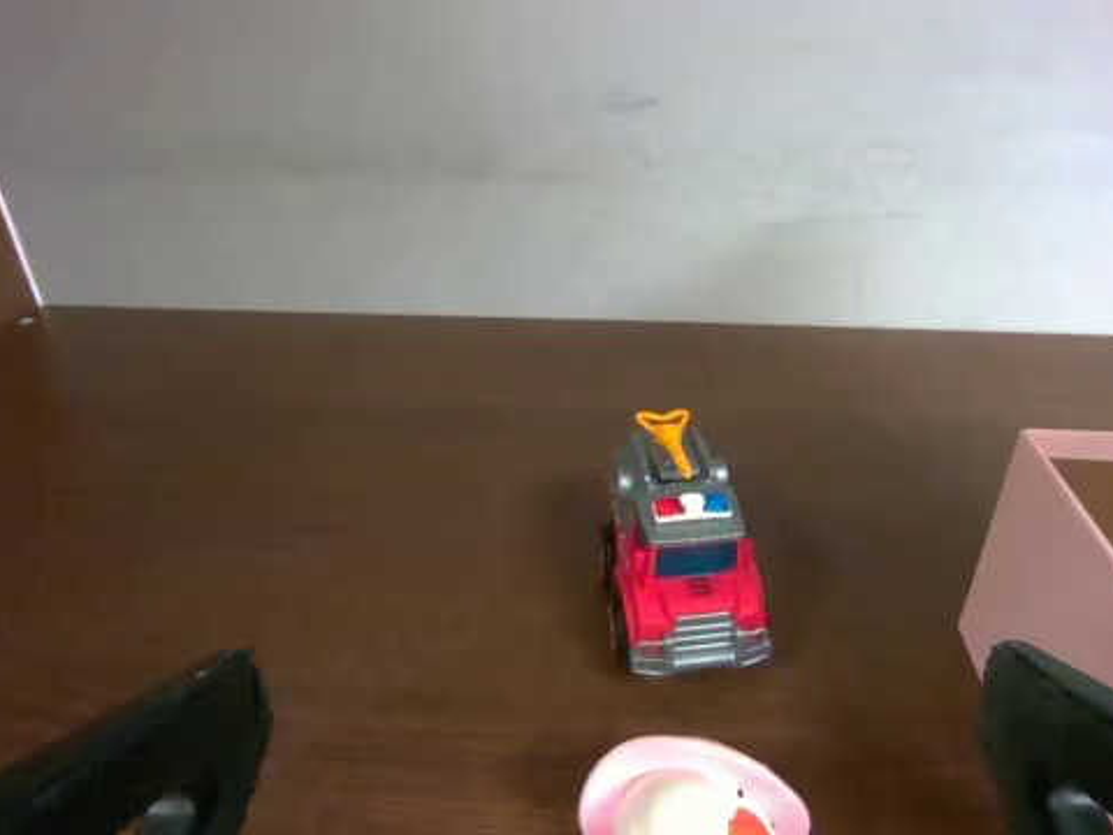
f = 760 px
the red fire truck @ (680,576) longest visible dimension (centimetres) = 11
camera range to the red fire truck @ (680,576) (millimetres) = 298
